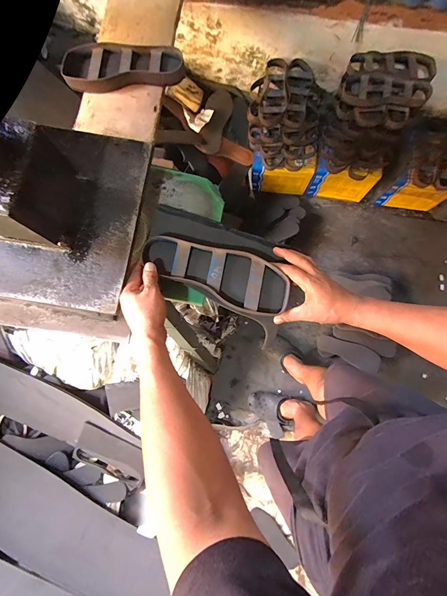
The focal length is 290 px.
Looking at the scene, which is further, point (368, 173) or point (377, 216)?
point (377, 216)

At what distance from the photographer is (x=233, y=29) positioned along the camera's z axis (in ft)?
2.968

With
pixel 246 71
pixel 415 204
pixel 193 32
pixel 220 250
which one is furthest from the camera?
pixel 415 204

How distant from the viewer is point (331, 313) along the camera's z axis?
0.464m

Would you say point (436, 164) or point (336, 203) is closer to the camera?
point (436, 164)

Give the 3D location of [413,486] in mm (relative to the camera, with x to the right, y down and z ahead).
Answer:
(155, 154, 237)

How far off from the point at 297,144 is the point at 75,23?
82.8 centimetres

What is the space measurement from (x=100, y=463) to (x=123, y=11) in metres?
1.381

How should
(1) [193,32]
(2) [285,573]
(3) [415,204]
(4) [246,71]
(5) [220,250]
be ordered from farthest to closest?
1. (3) [415,204]
2. (4) [246,71]
3. (1) [193,32]
4. (5) [220,250]
5. (2) [285,573]

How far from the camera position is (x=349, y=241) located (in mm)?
1343

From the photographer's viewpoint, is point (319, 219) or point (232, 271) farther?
point (319, 219)

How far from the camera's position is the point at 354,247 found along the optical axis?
1.336 m

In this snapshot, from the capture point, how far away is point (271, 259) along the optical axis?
1.725ft

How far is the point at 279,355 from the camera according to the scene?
1192mm

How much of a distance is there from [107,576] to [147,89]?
1.535 meters

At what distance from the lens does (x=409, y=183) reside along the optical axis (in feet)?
3.688

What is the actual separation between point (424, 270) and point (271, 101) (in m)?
0.974

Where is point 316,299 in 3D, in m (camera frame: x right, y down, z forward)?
(0.147, 0.002, 0.464)

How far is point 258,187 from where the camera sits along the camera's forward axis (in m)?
1.279

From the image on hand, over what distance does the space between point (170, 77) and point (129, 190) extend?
300 mm

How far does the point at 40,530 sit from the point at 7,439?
342 mm

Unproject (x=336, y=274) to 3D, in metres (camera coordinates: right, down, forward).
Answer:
(0.489, -0.103, 1.259)

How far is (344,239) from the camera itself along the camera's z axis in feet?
4.408
